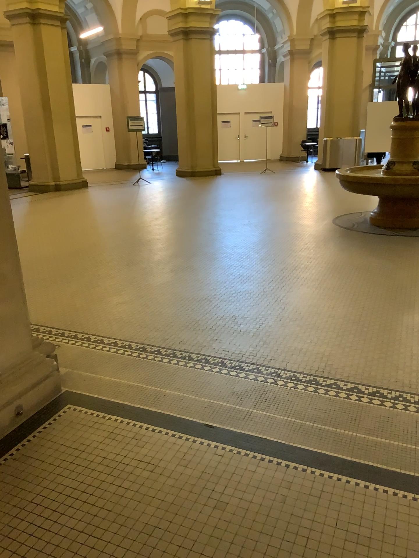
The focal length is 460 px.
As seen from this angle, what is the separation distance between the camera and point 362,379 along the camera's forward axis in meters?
2.87

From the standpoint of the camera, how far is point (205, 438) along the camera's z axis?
238 cm

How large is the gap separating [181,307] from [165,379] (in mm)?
1199

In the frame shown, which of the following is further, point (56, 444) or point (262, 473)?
point (56, 444)

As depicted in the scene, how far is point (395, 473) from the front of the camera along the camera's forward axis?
208 cm

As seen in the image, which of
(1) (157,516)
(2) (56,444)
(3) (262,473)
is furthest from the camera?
(2) (56,444)

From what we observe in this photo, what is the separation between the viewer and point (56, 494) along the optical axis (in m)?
2.04

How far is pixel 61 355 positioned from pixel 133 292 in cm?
127

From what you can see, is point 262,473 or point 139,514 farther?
point 262,473

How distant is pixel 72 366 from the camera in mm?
3156

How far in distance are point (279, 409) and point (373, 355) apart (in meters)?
0.93

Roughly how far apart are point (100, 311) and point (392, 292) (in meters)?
2.66

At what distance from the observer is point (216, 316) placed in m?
3.91

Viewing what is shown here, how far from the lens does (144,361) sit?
3.20 metres

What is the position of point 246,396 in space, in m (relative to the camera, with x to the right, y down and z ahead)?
(0.23, 0.74, 2.75)

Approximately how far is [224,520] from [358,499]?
575 mm

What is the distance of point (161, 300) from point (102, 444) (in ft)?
6.59

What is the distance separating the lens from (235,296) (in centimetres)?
431

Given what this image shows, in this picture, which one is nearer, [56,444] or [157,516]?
[157,516]

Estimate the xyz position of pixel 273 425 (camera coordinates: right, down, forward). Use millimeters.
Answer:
(343, 814, 2479)

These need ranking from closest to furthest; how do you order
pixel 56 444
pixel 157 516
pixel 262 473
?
pixel 157 516 → pixel 262 473 → pixel 56 444

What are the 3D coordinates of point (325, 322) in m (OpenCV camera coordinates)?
(0.93, 0.40, 3.71)

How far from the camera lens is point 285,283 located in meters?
4.61
